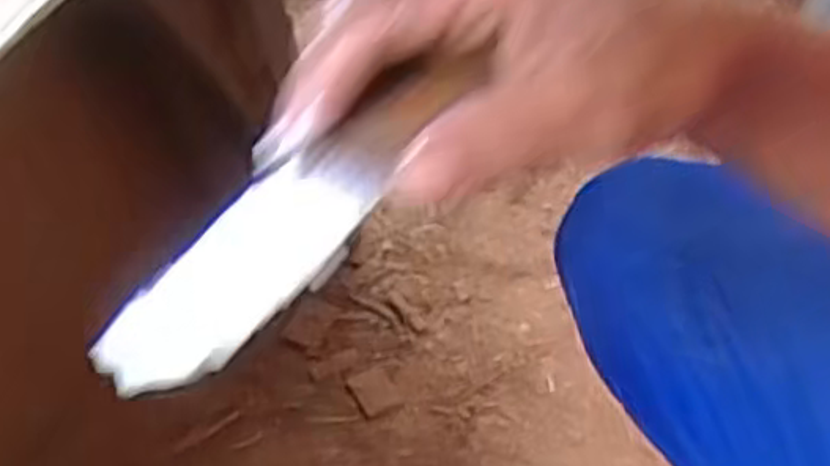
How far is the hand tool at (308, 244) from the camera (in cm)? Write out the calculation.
Edge pixels: (119, 396), (482, 48)
True size parallel to the image plane ≈ 13.0 cm
Size in the image = √((482 − 119)² + (396 − 48)²) = 503 px
Focal length ≈ 1070 px
Distance = focal length × true size ÷ size in the image = 1070 × 13.0 ÷ 503 = 27.7 cm
